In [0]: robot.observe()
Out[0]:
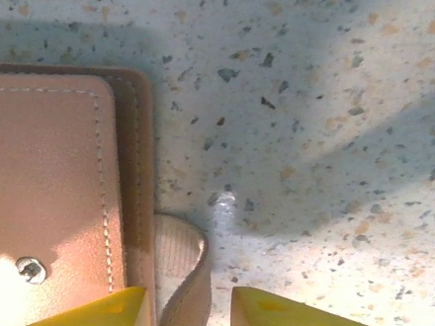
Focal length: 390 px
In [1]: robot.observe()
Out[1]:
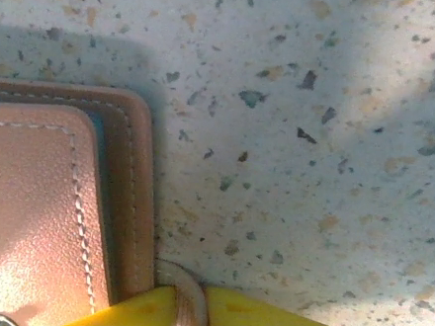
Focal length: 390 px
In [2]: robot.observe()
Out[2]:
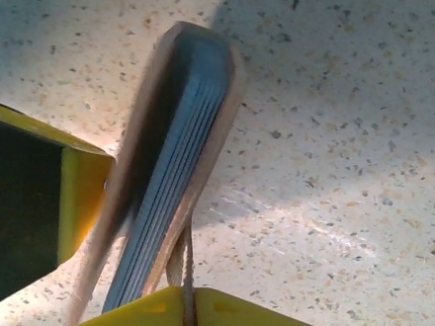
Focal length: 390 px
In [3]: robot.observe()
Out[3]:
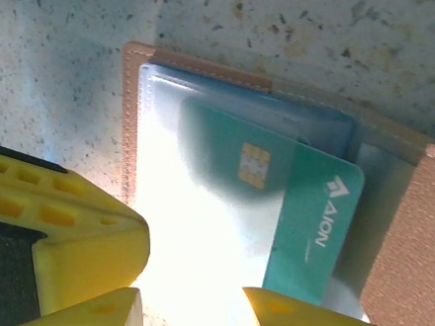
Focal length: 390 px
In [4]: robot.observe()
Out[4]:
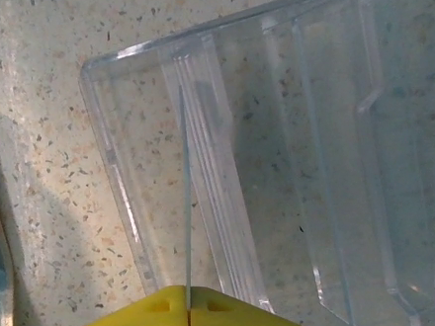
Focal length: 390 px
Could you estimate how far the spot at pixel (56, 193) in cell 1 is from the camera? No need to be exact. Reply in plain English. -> Looks like 7cm.
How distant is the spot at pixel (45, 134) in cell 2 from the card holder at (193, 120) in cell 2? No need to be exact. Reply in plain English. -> I'd say 5cm.
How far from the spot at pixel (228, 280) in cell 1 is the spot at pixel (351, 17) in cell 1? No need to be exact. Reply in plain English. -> 6cm
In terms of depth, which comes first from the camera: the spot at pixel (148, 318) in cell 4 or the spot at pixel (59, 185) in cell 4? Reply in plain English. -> The spot at pixel (148, 318) in cell 4, it seems.
